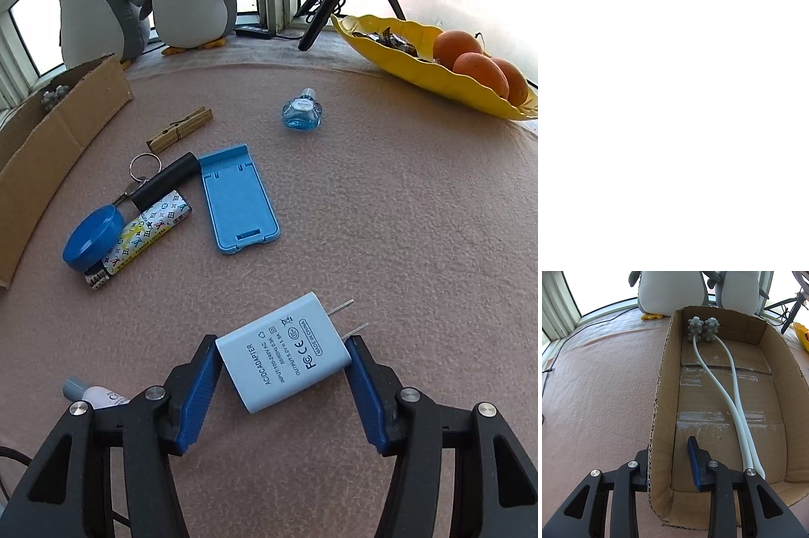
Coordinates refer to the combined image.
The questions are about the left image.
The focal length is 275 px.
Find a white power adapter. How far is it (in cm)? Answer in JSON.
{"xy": [284, 352], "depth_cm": 10.4}
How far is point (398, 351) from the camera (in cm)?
12.7
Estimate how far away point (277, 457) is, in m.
0.108
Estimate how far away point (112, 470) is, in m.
0.101
